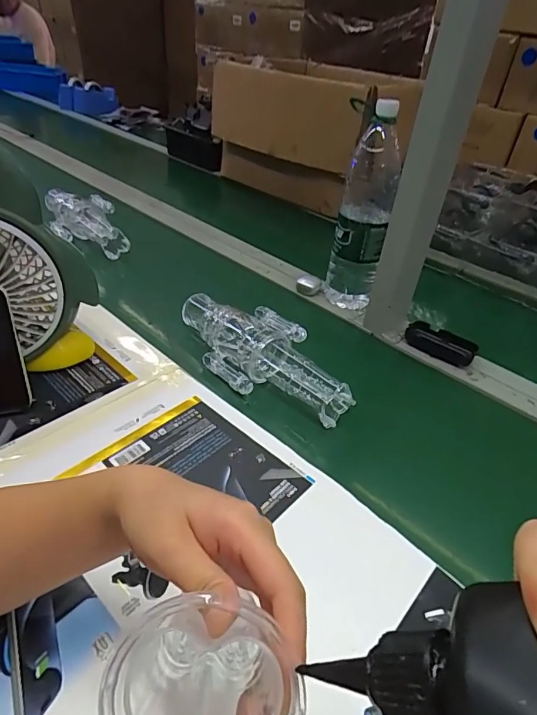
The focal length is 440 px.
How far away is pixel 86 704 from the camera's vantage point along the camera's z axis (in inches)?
12.46

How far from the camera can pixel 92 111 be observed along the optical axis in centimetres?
199.3

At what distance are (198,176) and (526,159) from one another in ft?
3.606

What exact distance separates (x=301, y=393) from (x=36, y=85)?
2.282 metres

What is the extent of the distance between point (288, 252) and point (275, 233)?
0.064 m

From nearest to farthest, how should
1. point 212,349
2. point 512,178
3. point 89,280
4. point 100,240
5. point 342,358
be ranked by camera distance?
point 89,280, point 212,349, point 342,358, point 100,240, point 512,178

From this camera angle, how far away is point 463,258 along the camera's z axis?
95.0cm

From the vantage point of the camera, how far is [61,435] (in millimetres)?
508

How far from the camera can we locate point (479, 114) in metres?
1.414

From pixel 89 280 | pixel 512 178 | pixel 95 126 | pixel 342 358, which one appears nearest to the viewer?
pixel 89 280

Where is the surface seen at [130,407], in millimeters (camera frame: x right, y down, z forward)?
(-173, 63, 547)

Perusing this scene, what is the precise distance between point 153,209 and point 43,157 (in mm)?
637

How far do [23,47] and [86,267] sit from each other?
2238 mm

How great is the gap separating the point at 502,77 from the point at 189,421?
157.5cm

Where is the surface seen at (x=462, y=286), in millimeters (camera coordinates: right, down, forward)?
(410, -151, 931)

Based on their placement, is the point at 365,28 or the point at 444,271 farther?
the point at 365,28

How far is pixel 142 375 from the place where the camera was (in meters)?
0.602

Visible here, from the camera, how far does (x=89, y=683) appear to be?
1.069ft

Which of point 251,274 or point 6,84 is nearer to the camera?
point 251,274

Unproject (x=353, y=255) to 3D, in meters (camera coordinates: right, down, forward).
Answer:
(0.141, -0.168, 0.725)

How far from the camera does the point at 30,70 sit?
2067 mm

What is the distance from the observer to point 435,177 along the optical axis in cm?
58.1

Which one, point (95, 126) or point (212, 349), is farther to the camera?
point (95, 126)
